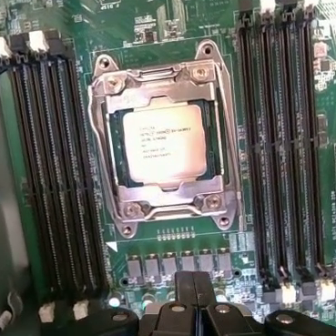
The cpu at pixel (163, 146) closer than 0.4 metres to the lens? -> yes
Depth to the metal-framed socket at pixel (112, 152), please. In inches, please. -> approx. 7.8 inches
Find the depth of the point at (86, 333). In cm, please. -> approx. 9.2 centimetres
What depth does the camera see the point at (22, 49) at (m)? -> approx. 0.183 metres
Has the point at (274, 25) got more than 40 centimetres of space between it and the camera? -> no
